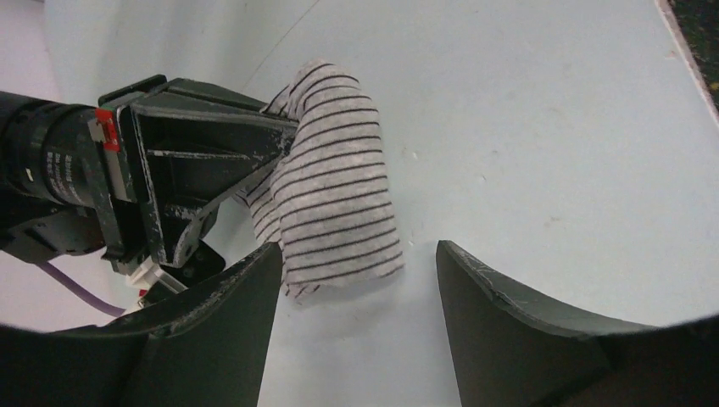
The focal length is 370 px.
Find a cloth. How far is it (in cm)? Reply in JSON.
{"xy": [320, 205], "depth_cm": 16.7}
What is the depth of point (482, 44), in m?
0.141
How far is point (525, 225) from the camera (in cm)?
14.0
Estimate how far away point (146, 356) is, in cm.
5.6
